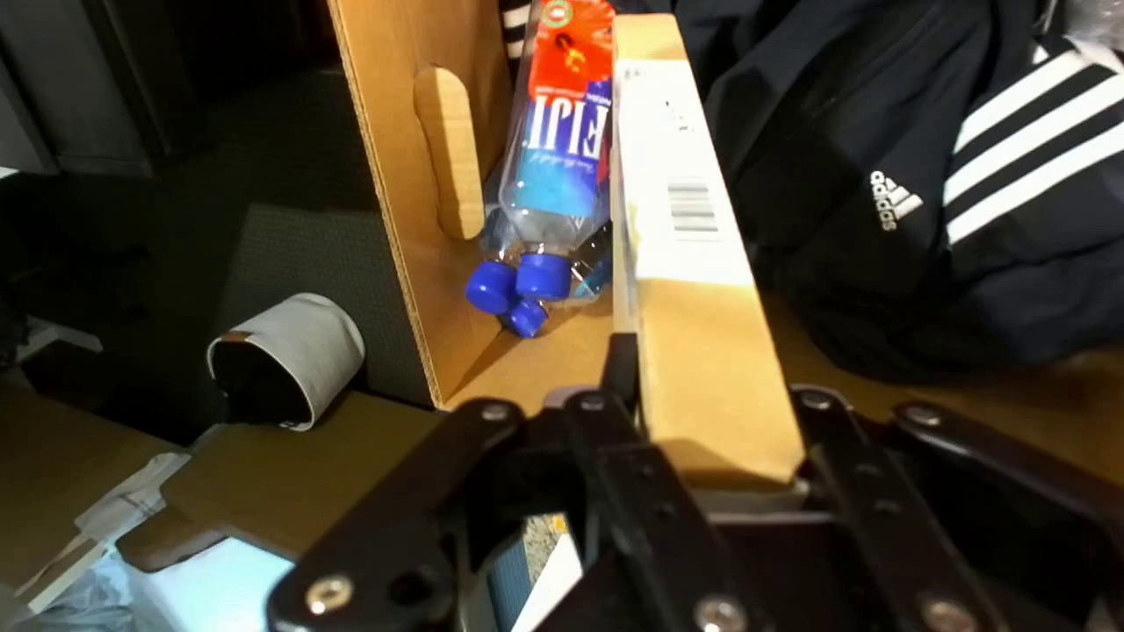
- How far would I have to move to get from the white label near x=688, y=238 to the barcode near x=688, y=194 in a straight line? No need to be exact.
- 2 centimetres
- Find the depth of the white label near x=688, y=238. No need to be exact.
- 16 centimetres
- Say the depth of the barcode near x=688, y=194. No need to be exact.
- 18 centimetres
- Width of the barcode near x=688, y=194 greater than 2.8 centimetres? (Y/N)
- N
